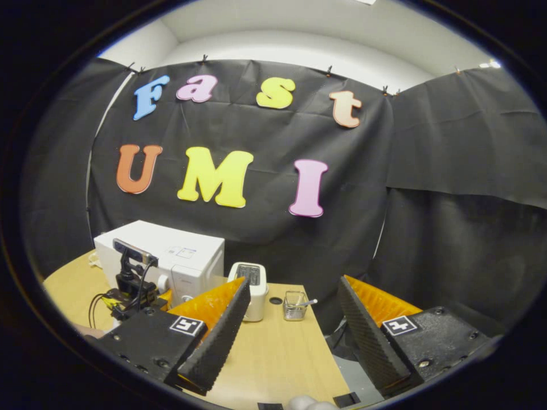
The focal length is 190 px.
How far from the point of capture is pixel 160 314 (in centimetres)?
6.6

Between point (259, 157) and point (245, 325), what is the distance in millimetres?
818

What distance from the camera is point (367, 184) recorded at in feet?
2.785

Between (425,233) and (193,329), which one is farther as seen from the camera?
(425,233)

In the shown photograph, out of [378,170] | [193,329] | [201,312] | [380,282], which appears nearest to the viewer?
[193,329]

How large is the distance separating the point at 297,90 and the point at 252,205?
75.6 cm

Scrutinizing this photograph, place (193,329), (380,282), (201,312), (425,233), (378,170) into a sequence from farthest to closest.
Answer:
1. (378,170)
2. (380,282)
3. (425,233)
4. (201,312)
5. (193,329)

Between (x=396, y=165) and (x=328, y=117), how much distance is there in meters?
0.462

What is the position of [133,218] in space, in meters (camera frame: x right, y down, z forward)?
(-0.817, 0.079, 0.813)

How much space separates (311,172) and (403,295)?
2.614 feet

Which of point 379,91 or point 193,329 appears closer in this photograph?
point 193,329

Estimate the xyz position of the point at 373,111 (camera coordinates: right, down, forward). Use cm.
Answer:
(55.4, -61.4, 79.1)

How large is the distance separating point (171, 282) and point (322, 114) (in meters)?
1.034

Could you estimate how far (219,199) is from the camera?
34.16 inches

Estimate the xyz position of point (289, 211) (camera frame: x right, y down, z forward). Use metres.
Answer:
(0.075, 0.035, 0.862)

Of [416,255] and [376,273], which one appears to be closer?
[416,255]

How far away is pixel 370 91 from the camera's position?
79.0cm

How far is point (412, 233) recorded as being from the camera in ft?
1.993

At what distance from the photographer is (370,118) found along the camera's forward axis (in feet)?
2.614

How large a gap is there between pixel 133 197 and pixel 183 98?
695mm

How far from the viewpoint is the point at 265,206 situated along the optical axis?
86.5 centimetres

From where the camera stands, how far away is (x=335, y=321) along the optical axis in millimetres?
948

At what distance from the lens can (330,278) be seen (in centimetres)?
89.2
